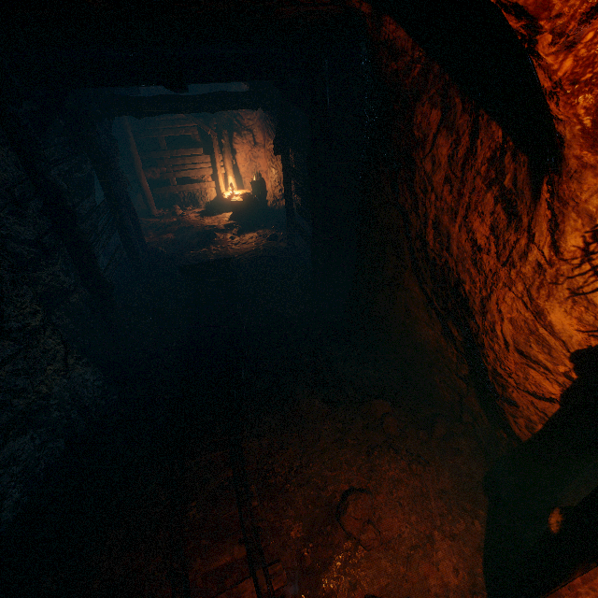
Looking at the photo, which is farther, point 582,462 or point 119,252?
point 119,252

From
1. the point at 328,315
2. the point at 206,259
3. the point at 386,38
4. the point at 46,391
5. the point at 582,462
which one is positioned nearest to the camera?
the point at 386,38

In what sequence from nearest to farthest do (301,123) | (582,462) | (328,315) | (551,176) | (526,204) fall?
(551,176) → (526,204) → (582,462) → (328,315) → (301,123)

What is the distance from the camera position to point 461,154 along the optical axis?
106 inches

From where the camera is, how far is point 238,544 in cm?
309

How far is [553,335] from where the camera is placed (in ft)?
7.24

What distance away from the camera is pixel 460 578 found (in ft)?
9.40

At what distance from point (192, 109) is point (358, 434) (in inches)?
283

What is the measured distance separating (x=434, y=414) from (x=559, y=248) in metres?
3.09

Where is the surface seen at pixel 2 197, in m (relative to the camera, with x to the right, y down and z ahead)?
(-4.05, -1.39, 4.09)

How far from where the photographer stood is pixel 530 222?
213cm

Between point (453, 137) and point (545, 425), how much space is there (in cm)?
268

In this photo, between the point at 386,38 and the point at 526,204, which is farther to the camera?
the point at 386,38

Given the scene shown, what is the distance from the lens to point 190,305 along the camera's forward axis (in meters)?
6.76

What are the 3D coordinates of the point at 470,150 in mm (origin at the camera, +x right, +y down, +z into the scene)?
(1486, -1284, 2592)

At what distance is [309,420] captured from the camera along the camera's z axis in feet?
14.1

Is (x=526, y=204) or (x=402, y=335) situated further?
(x=402, y=335)

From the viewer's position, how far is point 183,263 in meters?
8.52

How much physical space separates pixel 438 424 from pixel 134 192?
1392cm

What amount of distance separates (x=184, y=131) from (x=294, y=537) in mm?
12959

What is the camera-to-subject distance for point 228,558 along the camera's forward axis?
300cm

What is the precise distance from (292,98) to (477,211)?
413 centimetres

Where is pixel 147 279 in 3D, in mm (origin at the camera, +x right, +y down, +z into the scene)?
(-3947, -498, 7773)
